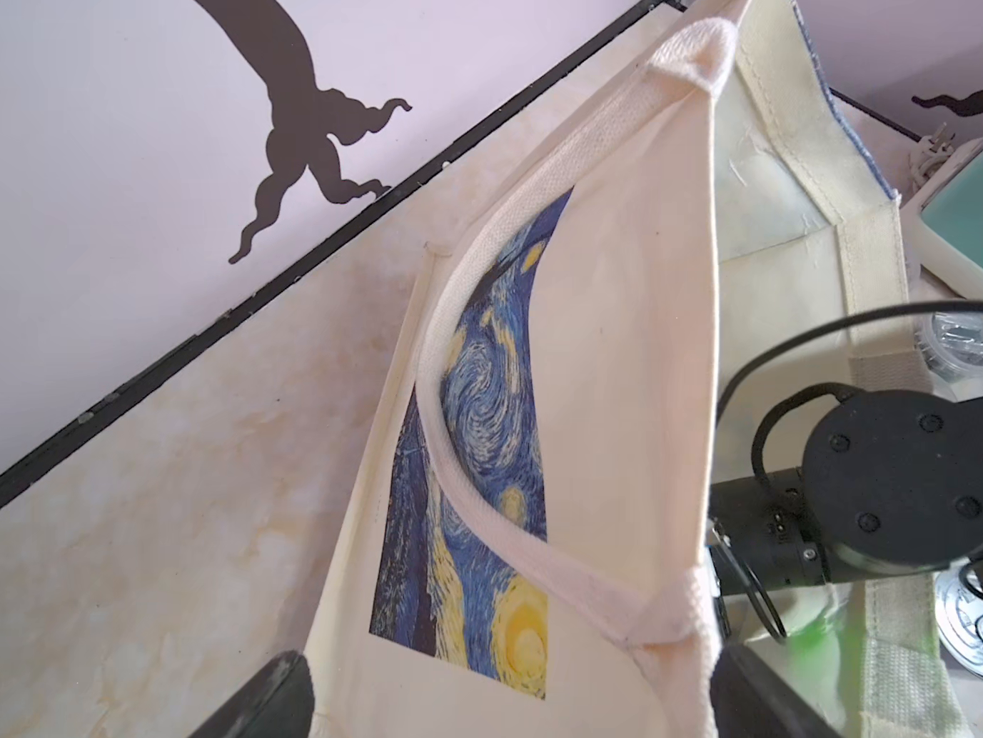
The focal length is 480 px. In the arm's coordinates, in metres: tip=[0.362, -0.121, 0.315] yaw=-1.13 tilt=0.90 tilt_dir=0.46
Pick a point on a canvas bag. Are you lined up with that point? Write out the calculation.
Canvas bag: at (565, 459)
Spot straight below the gripper: (513, 662)
Error right in the picture ≈ 0.021 m
Error up in the picture ≈ 0.065 m
Picture right, in the arm's axes = (cos(yaw), sin(yaw)) = (cos(-1.13), sin(-1.13)) = (0.427, -0.904)
Picture up, in the arm's axes = (-sin(yaw), cos(yaw)) = (0.904, 0.427)
Move = error right × picture right + error up × picture up = 0.021 × (0.427, -0.904) + 0.065 × (0.904, 0.427) = (0.068, 0.009) m
New position = tip + move = (0.362, -0.121) + (0.068, 0.009) = (0.430, -0.112) m
Distance to move = √(0.068² + 0.009²) = 0.069 m
Lined up (within 0.02 m)? 0.069 ≥ 0.02, so no
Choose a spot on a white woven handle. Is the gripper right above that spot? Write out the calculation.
White woven handle: at (689, 66)
Spot straight below the gripper: (513, 662)
Error right in the picture ≈ 0.063 m
Error up in the picture ≈ 0.173 m
Picture right, in the arm's axes = (cos(yaw), sin(yaw)) = (cos(-1.13), sin(-1.13)) = (0.427, -0.904)
Picture up, in the arm's axes = (-sin(yaw), cos(yaw)) = (0.904, 0.427)
Move = error right × picture right + error up × picture up = 0.063 × (0.427, -0.904) + 0.173 × (0.904, 0.427) = (0.183, 0.017) m
New position = tip + move = (0.362, -0.121) + (0.183, 0.017) = (0.545, -0.104) m
Distance to move = √(0.183² + 0.017²) = 0.184 m
Lined up (within 0.02 m)? 0.184 ≥ 0.02, so no
